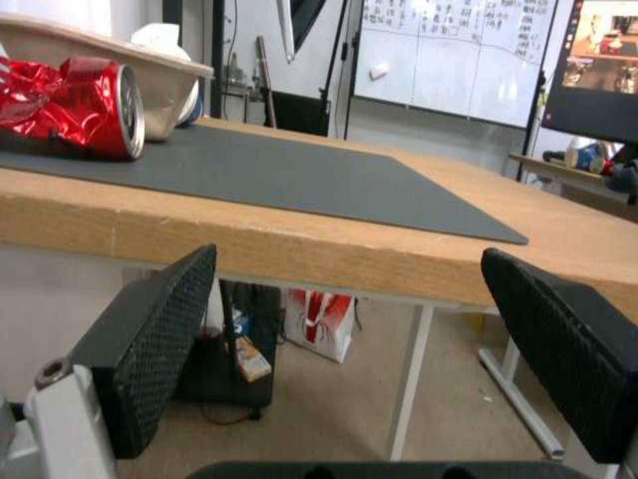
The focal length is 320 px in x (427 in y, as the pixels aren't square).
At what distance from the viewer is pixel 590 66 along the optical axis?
3.606 feet

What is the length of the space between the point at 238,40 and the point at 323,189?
2.603 meters

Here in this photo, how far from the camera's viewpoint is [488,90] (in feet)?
8.232

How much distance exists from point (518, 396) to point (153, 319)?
5.124 feet

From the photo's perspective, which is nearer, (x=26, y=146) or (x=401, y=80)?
(x=26, y=146)

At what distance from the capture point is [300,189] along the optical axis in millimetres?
242

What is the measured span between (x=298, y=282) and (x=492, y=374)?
1.603 metres

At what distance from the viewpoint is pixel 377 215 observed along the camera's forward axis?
210mm

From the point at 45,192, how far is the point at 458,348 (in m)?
1.746

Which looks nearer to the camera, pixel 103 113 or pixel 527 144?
pixel 103 113

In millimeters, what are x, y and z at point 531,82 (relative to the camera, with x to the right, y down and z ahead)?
(1643, -941, 2515)

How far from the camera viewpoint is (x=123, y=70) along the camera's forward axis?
8.98 inches

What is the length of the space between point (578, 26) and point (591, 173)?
38.5 centimetres

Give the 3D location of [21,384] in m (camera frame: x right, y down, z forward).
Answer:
(-0.856, 0.301, 0.913)

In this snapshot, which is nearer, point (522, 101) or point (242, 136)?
point (242, 136)

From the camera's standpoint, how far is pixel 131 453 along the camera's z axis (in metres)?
0.067

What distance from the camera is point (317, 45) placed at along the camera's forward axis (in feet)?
8.377

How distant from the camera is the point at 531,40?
2432 mm

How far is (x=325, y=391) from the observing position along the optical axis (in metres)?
1.242

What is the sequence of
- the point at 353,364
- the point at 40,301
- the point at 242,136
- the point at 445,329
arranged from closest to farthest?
the point at 242,136
the point at 40,301
the point at 353,364
the point at 445,329

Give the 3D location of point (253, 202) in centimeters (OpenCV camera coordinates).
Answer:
(-4.1, -1.8, 19.3)

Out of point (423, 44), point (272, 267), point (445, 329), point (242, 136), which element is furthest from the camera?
point (423, 44)

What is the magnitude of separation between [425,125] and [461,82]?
46.1 centimetres
